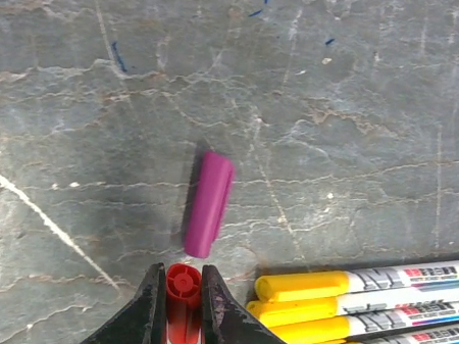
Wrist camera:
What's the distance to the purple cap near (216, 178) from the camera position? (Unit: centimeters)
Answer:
About 15.3 cm.
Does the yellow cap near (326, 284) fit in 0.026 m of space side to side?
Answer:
yes
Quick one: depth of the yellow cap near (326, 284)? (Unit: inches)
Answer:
The depth is 6.9 in.
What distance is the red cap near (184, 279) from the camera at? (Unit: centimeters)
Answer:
The red cap near (184, 279) sits about 13.4 cm away.
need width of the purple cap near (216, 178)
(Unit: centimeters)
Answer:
I'd say 1.2 cm.
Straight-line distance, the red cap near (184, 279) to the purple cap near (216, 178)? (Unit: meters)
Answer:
Looks like 0.043 m.
